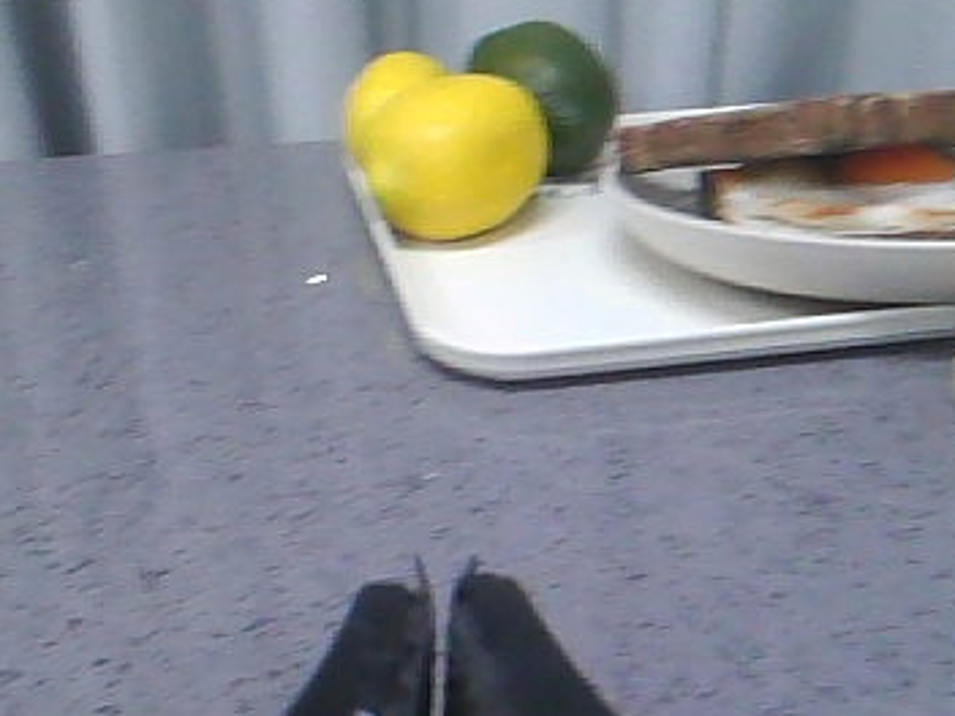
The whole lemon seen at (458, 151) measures 74 millimeters across.
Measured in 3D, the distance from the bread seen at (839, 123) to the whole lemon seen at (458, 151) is 139 millimeters.
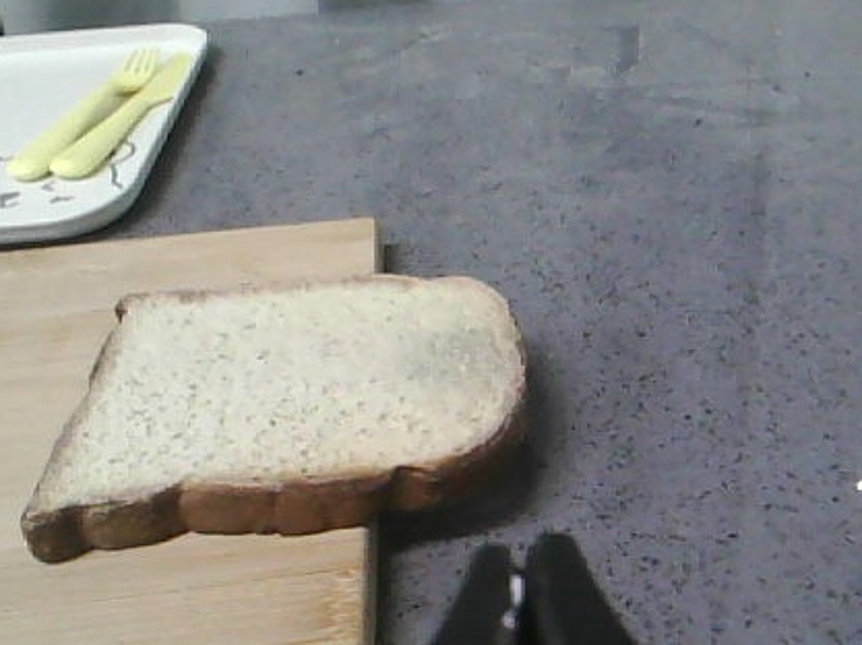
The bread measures 137 millimeters across.
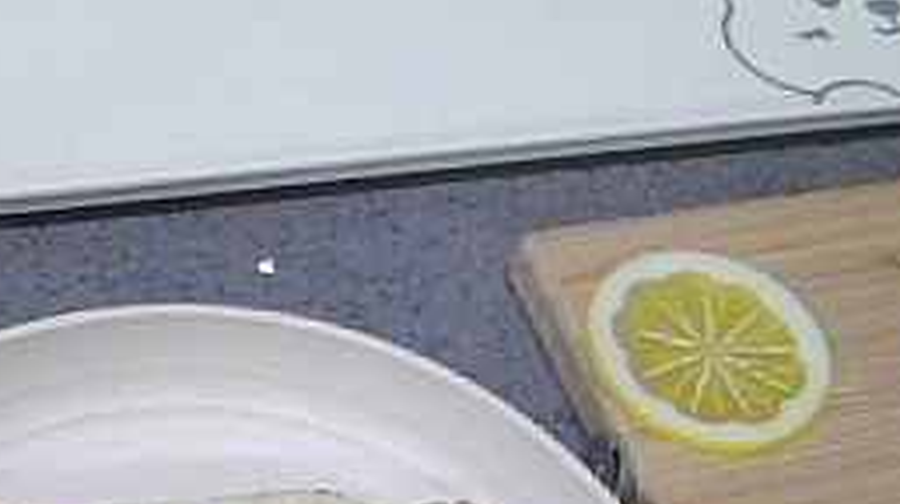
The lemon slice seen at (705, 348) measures 58 millimeters across.
